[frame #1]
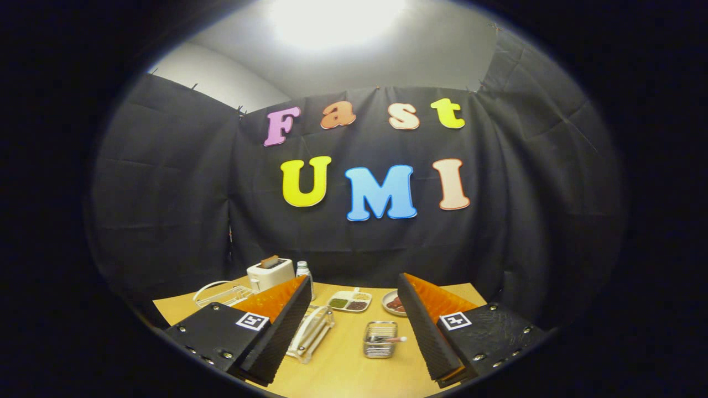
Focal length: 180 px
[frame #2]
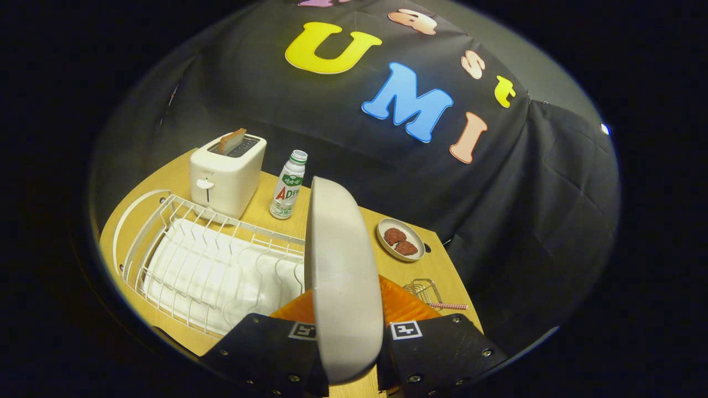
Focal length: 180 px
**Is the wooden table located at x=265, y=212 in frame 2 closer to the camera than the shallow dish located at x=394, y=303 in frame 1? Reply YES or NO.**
YES

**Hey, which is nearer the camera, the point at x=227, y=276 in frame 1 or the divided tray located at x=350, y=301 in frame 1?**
the divided tray located at x=350, y=301 in frame 1

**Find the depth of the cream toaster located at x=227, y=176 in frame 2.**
0.251 m

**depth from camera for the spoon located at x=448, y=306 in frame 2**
0.285 m

